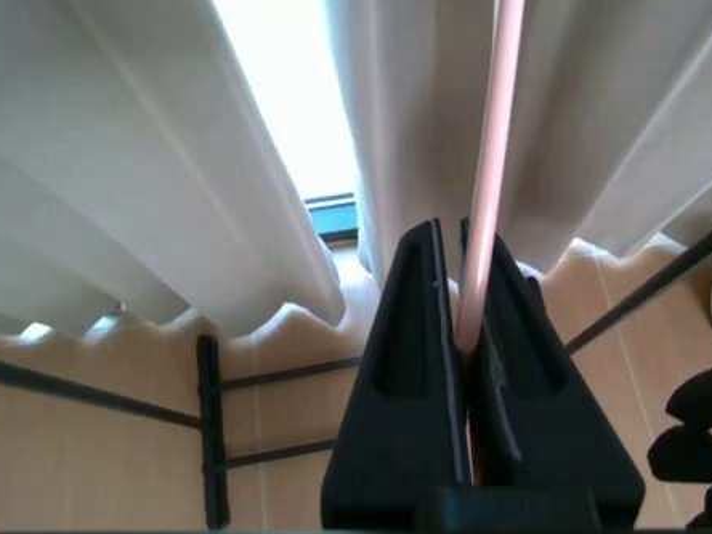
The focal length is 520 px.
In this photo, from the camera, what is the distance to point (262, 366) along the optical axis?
1189mm

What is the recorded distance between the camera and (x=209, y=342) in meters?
1.212

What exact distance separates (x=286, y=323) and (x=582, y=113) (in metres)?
0.823

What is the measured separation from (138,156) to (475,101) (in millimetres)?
386

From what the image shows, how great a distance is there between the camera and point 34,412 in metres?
1.219

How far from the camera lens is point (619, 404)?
1.061 meters

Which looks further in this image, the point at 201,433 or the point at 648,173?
the point at 201,433

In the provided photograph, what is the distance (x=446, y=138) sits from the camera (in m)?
0.660

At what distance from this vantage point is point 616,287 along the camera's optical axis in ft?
3.796

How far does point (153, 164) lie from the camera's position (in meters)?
0.630

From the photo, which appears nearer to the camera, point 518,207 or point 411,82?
point 411,82

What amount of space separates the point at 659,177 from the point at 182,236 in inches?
28.74

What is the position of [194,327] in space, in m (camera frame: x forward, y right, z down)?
(1.237, -0.365, 0.139)

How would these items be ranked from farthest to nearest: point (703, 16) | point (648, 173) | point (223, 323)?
point (223, 323), point (648, 173), point (703, 16)

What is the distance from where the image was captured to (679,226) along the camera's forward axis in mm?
1047

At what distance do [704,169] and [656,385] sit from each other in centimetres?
54.6

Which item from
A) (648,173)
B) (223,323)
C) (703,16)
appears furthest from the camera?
(223,323)

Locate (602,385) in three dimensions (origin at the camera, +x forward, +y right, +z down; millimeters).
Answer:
(1085, 537, 259)

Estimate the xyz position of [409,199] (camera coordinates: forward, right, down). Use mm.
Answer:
(764, 80, -99)

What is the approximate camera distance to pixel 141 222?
69.3 cm

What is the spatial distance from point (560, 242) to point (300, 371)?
61.4 cm

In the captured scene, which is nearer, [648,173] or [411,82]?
[411,82]

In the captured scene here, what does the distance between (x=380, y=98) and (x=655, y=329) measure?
92.4cm
